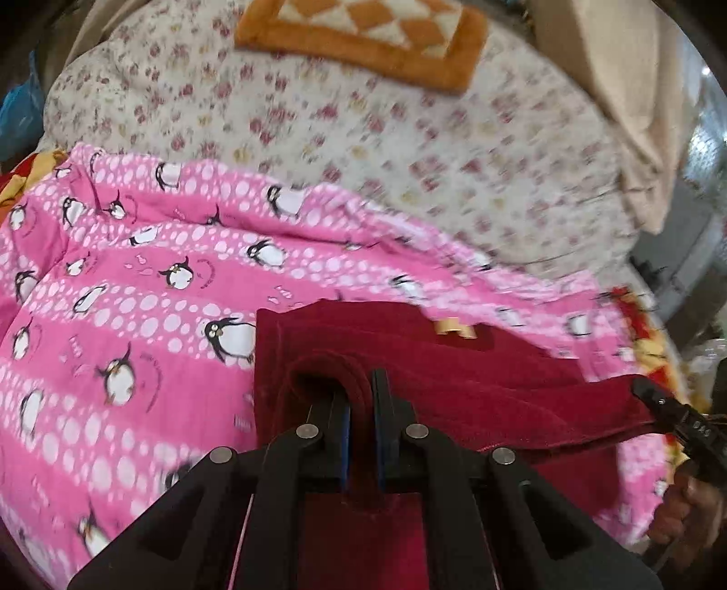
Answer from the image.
The depth of the point at [590, 232] exceeds that of the floral quilt at [409, 150] by 9 cm.
Of the point at [540, 227] and the point at [164, 242], the more remote from the camera is the point at [540, 227].
Looking at the point at [453, 163] and the point at [149, 403], what sits nearer the lens is the point at [149, 403].
The point at [346, 170] sits 37 cm from the camera.
The depth at the point at [561, 139] is 40 cm.
The distance separating the floral quilt at [409, 150] and the point at [149, 403] is roughly 47 cm.
